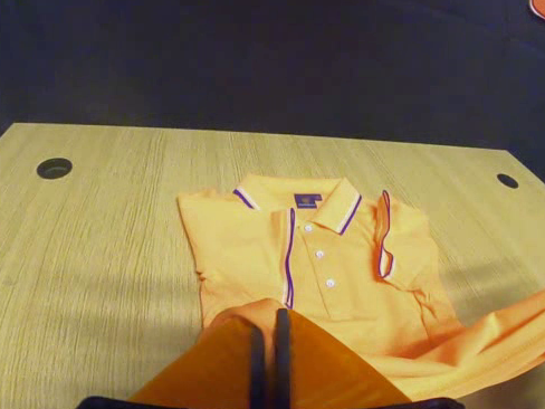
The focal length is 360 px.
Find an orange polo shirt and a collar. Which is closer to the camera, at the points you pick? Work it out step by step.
Orange polo shirt: pixel (311, 248), depth ≈ 39.5 cm
Collar: pixel (266, 192), depth ≈ 46.1 cm
Comparison: 39.5 < 46.1
Answer: orange polo shirt
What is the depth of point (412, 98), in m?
0.584
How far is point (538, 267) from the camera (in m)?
0.396
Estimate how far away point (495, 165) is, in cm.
64.5
